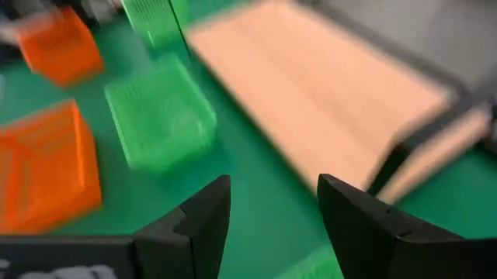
Q: how far are the fingertips from the green basket @ x=161, y=108? In centimetres, please.
Answer: 31.8 cm
